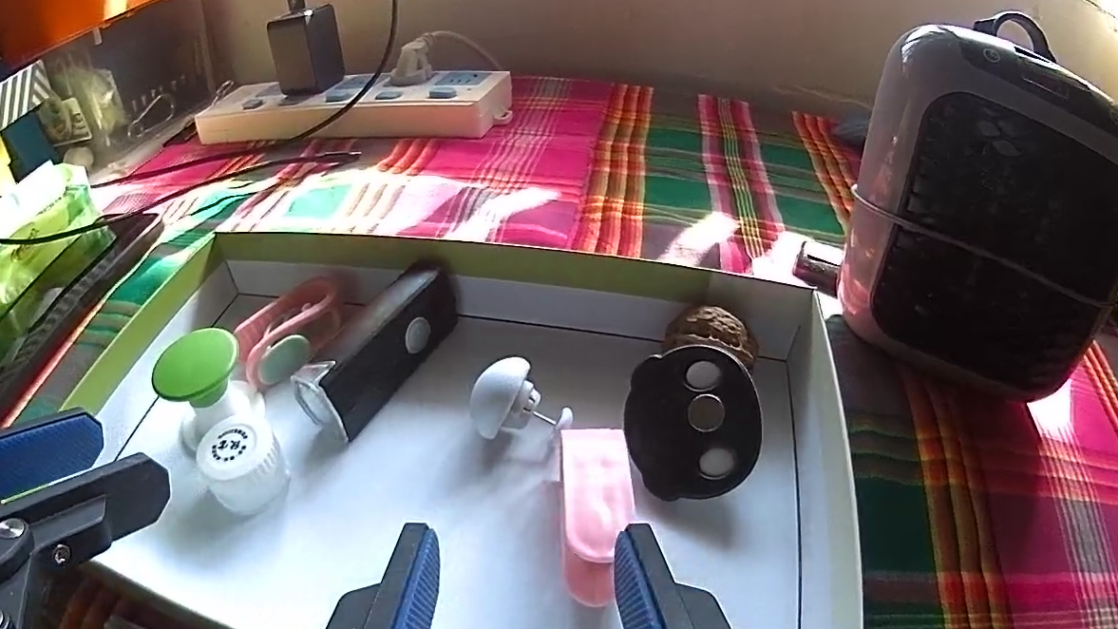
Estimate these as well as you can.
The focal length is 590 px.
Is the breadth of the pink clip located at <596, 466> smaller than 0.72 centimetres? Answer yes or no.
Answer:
no
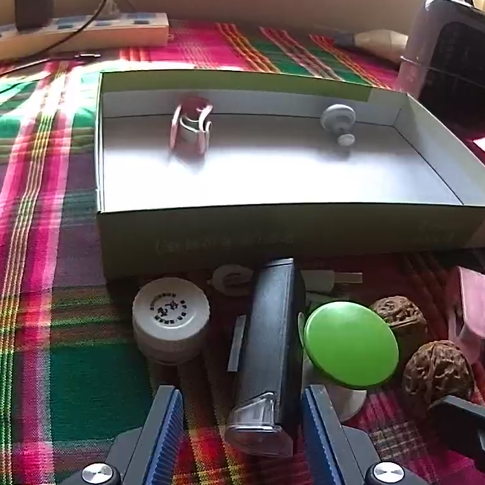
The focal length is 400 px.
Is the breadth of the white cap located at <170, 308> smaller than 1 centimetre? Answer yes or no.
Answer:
no
